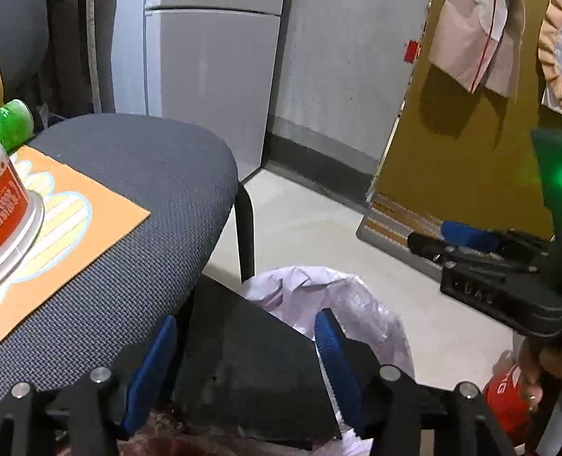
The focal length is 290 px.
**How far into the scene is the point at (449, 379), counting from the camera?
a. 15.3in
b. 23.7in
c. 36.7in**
b

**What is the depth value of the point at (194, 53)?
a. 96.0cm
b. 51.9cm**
b

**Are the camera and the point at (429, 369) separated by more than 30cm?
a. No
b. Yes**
b

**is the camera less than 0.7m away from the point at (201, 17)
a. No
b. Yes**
b

